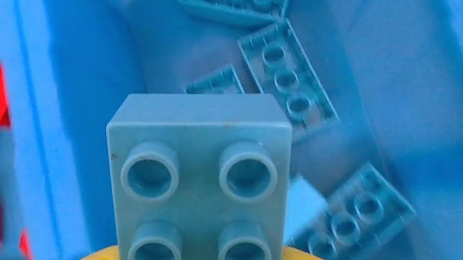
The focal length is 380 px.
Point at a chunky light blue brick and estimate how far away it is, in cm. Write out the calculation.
Pixel: (201, 162)
Edge pixels: (117, 227), (283, 227)
Size in the image = 283 - 117 = 166 px
Physical size ≈ 3.1 cm
Depth = focal length · physical size / size in the image = 380 · 3.1 / 166 = 7.1 cm
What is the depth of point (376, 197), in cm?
19.0
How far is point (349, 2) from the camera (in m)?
0.198
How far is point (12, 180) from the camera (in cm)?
24.9
